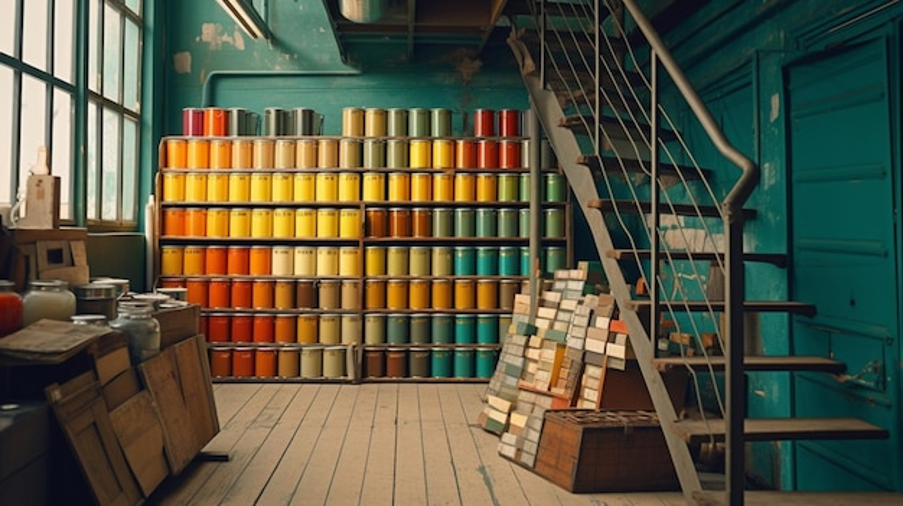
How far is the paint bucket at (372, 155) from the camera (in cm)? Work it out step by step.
Edge pixels: (373, 138), (373, 168)
Actual size ≈ 28.2 cm
Size in the image = 168 − 138 = 30 px
Focal length ≈ 710 px
Depth = focal length × actual size ÷ size in the image = 710 × 28.2 ÷ 30 = 667.4 cm
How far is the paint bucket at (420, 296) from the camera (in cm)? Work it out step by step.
Edge pixels: (419, 279), (419, 310)
Actual size ≈ 28.1 cm
Size in the image = 310 − 279 = 31 px
Depth = focal length × actual size ÷ size in the image = 710 × 28.1 ÷ 31 = 643.6 cm
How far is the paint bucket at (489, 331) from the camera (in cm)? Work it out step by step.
Edge pixels: (487, 314), (487, 344)
Actual size ≈ 27.3 cm
Size in the image = 344 − 314 = 30 px
Depth = focal length × actual size ÷ size in the image = 710 × 27.3 ÷ 30 = 646.1 cm
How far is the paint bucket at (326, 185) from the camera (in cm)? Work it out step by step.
Edge pixels: (326, 172), (326, 202)
Actual size ≈ 27.3 cm
Size in the image = 202 − 172 = 30 px
Depth = focal length × actual size ÷ size in the image = 710 × 27.3 ÷ 30 = 646.1 cm
